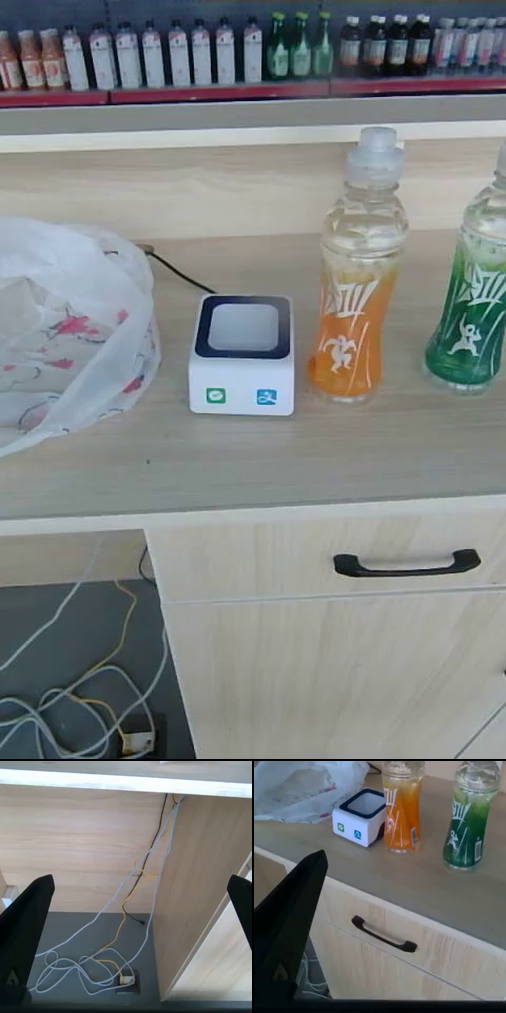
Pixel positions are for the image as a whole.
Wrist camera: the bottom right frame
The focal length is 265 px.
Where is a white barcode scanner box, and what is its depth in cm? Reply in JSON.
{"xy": [358, 817], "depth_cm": 50.7}
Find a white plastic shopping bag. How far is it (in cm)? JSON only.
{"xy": [293, 779], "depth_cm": 76.1}
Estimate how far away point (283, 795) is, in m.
0.71
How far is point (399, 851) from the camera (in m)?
0.50
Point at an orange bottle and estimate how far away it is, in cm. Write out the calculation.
Position in the image: (401, 792)
Endpoints: (383, 788), (420, 788)
Span in pixels = 420 - 383 = 37 px
Physical span: about 6.0 cm
Depth = focal length * physical span / span in pixels = 265 * 6.0 / 37 = 43.0 cm
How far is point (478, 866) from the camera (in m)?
0.51
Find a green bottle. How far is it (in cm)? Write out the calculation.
Position in the image: (471, 803)
Endpoints: (454, 794), (492, 800)
Span in pixels = sqrt((492 - 454)^2 + (800 - 794)^2) = 38 px
Physical span: about 5.7 cm
Depth = focal length * physical span / span in pixels = 265 * 5.7 / 38 = 39.8 cm
